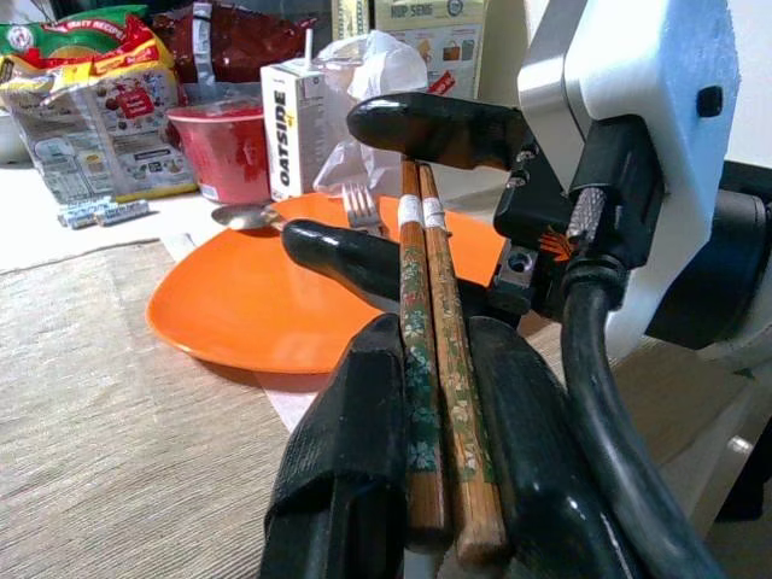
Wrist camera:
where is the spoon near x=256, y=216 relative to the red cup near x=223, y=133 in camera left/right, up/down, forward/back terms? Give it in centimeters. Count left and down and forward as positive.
[-3.9, 8.0, -3.5]
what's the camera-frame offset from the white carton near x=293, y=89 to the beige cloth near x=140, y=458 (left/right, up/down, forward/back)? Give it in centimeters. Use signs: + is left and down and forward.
[2.9, 23.2, -18.5]
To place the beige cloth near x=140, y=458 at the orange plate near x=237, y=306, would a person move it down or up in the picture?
up
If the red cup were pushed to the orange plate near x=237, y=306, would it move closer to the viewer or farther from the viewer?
closer
